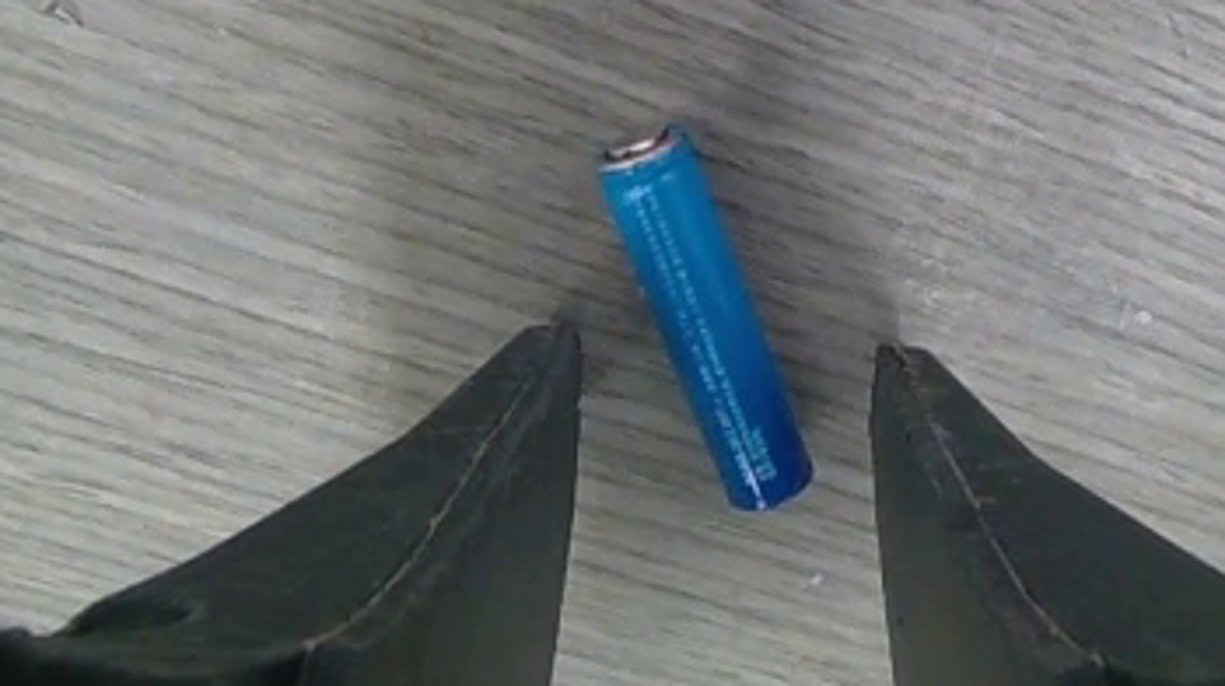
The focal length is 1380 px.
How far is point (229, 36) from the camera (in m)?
0.14
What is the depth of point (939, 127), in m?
0.15
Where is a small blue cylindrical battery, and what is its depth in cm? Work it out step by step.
Location: (701, 323)
Opposite edges: (637, 141), (779, 506)
Apparent size = sqrt((779 - 637)^2 + (506 - 141)^2) = 392 px
Actual size ≈ 4.3 cm
Depth = focal length * actual size / apparent size = 1380 * 4.3 / 392 = 15.1 cm
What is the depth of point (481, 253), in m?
0.15
